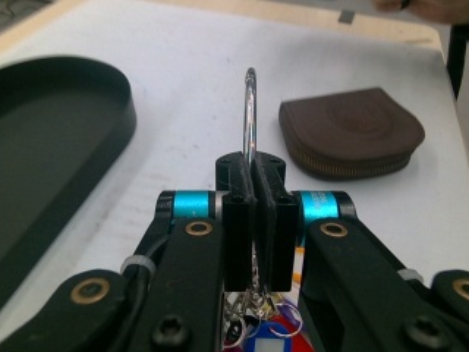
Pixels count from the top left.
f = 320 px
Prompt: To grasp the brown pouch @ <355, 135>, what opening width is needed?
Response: Around 11 cm across.

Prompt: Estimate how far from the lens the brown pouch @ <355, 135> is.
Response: The camera is 25 cm from the brown pouch @ <355, 135>.

